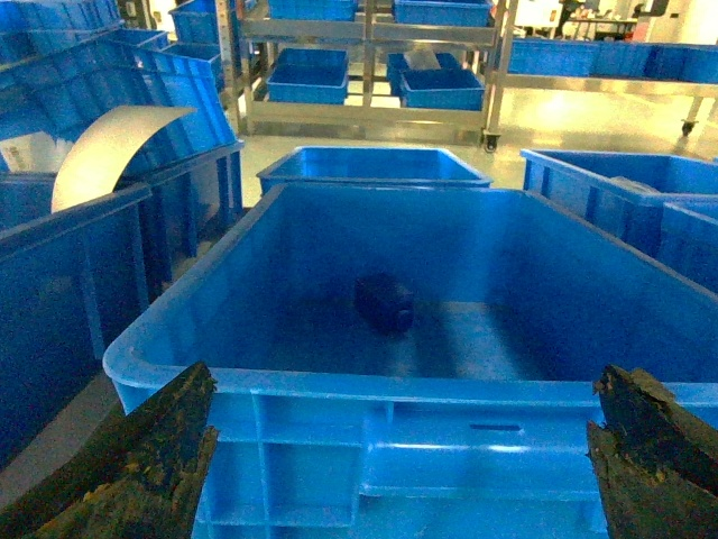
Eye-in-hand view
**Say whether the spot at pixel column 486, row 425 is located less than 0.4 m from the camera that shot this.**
yep

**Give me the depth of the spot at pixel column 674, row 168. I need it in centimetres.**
96.5 cm

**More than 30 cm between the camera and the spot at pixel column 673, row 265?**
yep

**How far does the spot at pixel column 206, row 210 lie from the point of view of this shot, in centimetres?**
80.2 cm

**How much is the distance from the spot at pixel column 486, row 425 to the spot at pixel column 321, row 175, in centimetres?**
87.3 cm

